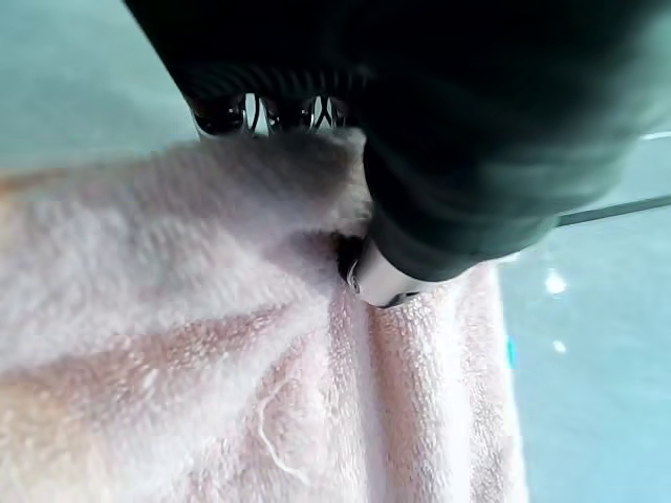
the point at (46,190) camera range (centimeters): 11
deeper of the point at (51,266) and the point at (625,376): point at (625,376)
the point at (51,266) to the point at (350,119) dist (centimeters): 11
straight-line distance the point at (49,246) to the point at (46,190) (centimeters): 2
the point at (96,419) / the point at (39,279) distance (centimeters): 5
